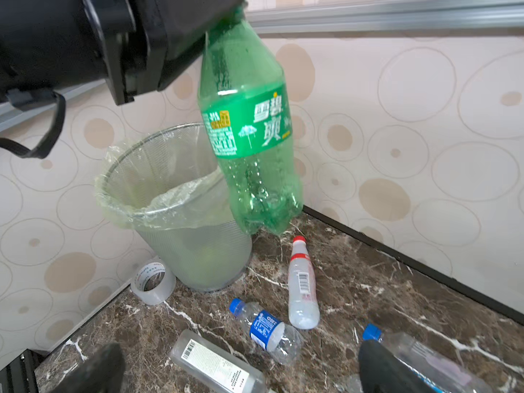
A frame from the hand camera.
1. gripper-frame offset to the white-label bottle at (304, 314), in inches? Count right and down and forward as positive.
[+4.8, +10.4, +10.2]
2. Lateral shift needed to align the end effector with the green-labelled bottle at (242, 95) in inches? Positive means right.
+0.1
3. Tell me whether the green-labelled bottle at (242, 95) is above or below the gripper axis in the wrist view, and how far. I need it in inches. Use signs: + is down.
-3.2
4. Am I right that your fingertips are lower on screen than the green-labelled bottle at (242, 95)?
yes
